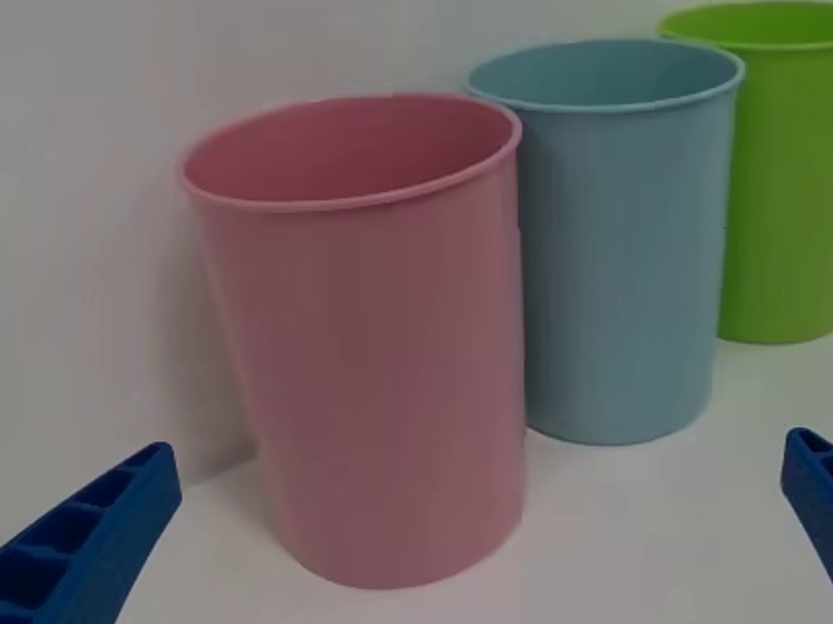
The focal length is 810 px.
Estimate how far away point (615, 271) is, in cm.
45.3
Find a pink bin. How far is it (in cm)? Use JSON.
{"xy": [369, 299], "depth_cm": 34.2}
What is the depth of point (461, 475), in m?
0.402
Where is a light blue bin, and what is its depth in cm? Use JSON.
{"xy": [623, 176], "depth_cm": 42.6}
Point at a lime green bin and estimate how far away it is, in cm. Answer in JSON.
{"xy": [809, 113], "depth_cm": 51.6}
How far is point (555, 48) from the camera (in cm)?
54.6
